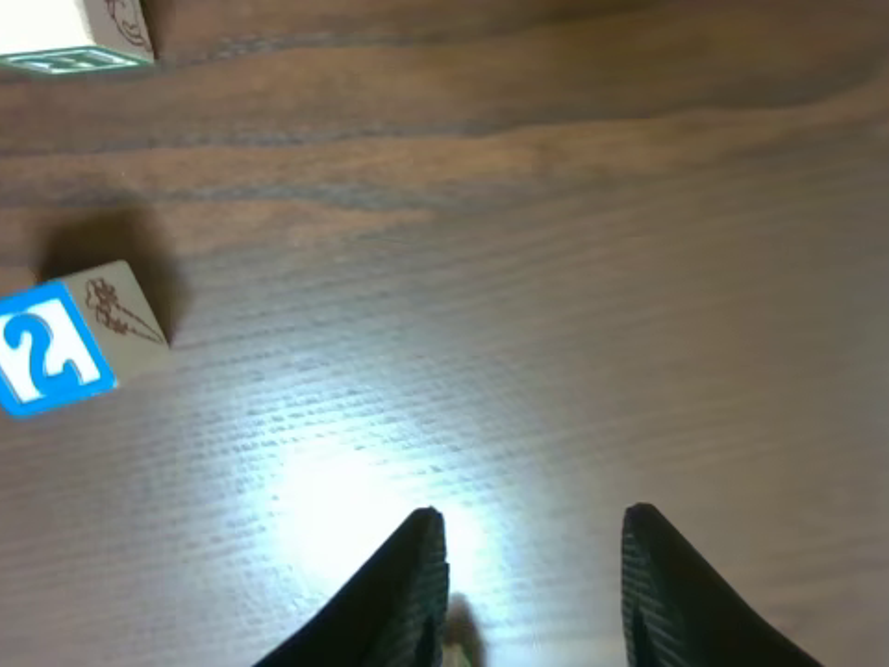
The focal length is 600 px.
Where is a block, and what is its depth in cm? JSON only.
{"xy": [60, 341], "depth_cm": 14.9}
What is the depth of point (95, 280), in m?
0.158
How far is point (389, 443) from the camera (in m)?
0.198
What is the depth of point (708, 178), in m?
0.184
